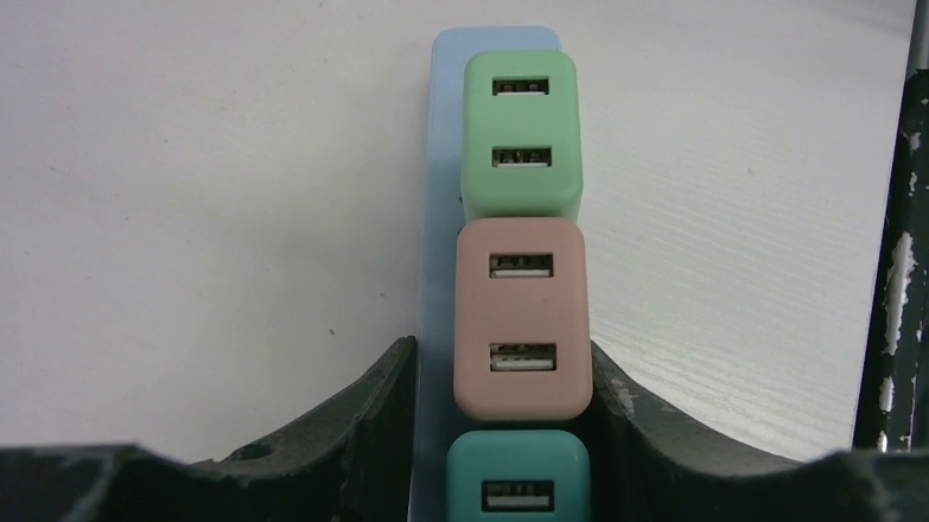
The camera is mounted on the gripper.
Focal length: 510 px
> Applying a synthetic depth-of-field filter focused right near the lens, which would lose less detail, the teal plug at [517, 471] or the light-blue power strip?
the teal plug
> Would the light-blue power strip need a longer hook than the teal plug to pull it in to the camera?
yes
